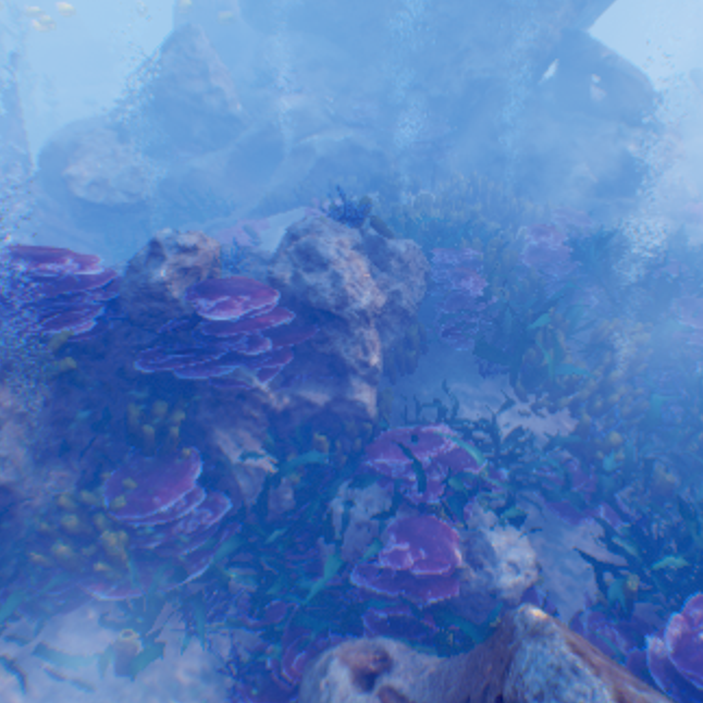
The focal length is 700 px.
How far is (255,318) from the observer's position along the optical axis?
7690 mm

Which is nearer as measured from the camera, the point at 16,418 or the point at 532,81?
the point at 16,418

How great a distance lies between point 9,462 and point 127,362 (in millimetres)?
1418

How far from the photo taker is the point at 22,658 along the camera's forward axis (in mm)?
6795

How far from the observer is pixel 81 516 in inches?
290

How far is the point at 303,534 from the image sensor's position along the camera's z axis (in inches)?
315

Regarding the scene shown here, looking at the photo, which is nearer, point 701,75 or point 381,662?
point 381,662

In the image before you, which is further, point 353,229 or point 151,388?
point 353,229

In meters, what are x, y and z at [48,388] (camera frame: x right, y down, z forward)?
(-2.98, 0.32, 7.58)

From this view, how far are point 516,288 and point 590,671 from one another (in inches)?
291

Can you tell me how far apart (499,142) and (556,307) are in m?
9.53

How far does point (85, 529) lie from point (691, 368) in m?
8.12

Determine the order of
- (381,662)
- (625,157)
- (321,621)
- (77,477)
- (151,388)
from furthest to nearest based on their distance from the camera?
(625,157) > (151,388) > (77,477) > (321,621) > (381,662)

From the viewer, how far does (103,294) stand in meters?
7.49

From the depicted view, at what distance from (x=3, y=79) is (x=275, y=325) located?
17254 millimetres

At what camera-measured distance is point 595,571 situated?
7.36 m

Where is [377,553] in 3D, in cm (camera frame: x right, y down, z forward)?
(32, 208, 751)

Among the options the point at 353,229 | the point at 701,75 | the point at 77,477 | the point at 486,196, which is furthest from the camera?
the point at 701,75

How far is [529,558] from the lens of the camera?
743cm

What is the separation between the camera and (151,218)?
724 inches

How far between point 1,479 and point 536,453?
5.95 m

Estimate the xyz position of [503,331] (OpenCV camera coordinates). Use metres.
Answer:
(2.21, -0.30, 9.78)

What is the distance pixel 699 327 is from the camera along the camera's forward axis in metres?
10.7
